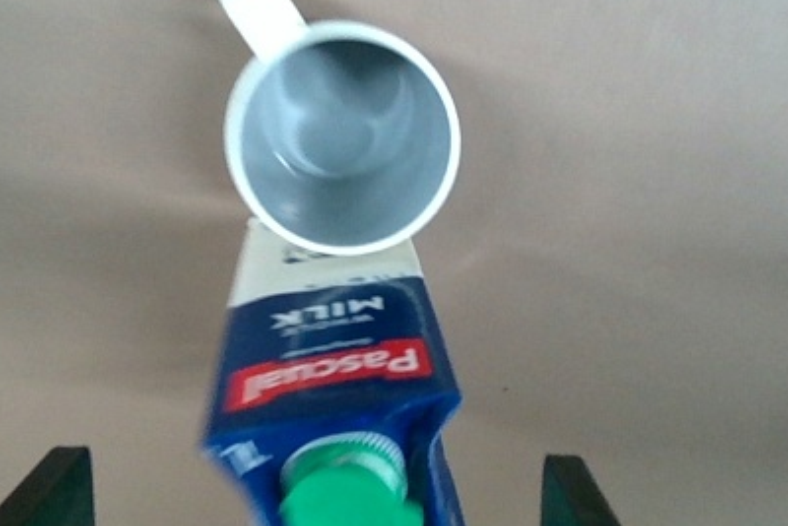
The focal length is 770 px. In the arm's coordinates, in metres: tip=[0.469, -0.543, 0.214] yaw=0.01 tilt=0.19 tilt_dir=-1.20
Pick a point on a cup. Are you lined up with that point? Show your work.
Cup: at (341, 115)
Where the gripper would land: (317, 414)
Error right in the picture ≈ 0.015 m
Error up in the picture ≈ 0.051 m
Picture right, in the arm's axes = (cos(yaw), sin(yaw)) = (cos(0.01), sin(0.01)) = (1.000, 0.010)
Picture up, in the arm's axes = (-sin(yaw), cos(yaw)) = (-0.010, 1.000)
Move = error right * picture right + error up * picture up = 0.015 * (1.000, 0.010) + 0.051 * (-0.010, 1.000) = (0.014, 0.051) m
Target = tip + move = (0.469, -0.543) + (0.014, 0.051) = (0.483, -0.492) m
Distance to move = sqrt(0.014^2 + 0.051^2) = 0.053 m
Lined up (within 0.02 m)? 0.053 >= 0.02, so no
